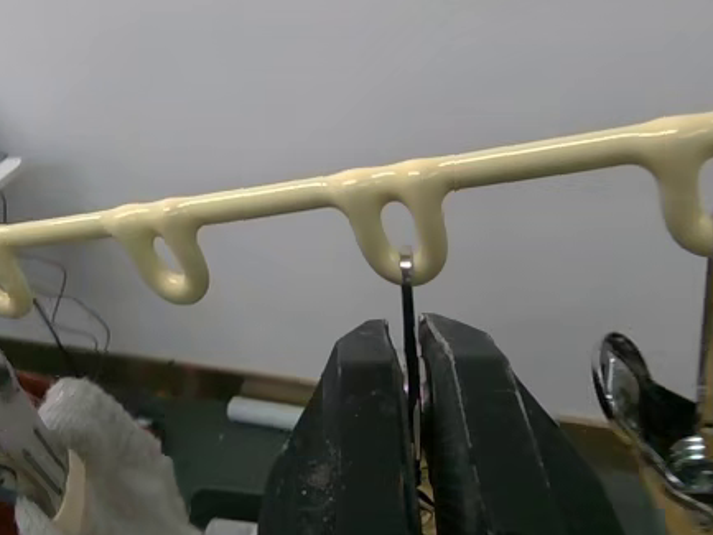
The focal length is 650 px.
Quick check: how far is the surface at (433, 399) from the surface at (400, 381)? They're about 0.006 metres apart.
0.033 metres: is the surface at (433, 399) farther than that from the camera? Yes.
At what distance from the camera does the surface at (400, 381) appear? Approximately 0.080 metres.
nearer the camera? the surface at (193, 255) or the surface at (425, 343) The surface at (425, 343).
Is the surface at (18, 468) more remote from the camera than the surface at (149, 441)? No.
